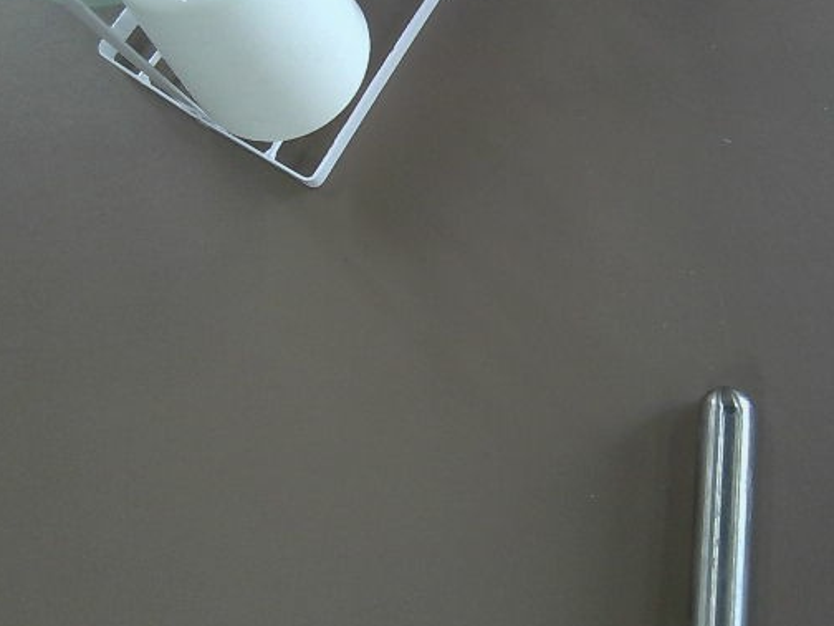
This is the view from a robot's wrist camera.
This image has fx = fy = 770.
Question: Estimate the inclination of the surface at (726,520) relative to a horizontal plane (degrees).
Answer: 4

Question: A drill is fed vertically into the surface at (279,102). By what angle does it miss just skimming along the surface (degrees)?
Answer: 12

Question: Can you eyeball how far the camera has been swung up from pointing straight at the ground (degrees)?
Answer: 8

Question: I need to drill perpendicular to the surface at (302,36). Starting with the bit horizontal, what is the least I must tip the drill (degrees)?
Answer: 15

